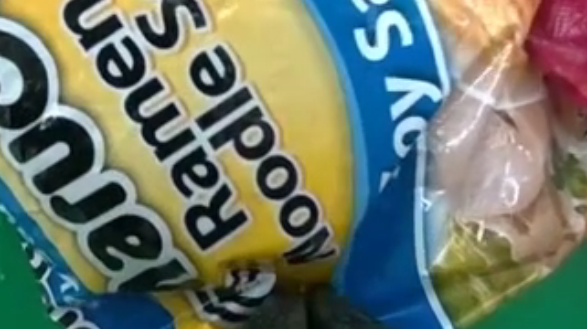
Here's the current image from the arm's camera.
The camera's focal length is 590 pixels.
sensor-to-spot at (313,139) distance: 0.088 metres
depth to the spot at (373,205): 0.095 metres
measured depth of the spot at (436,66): 0.093 metres
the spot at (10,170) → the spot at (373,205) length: 0.055 metres
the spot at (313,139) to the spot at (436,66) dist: 0.022 metres
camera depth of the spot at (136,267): 0.088 metres
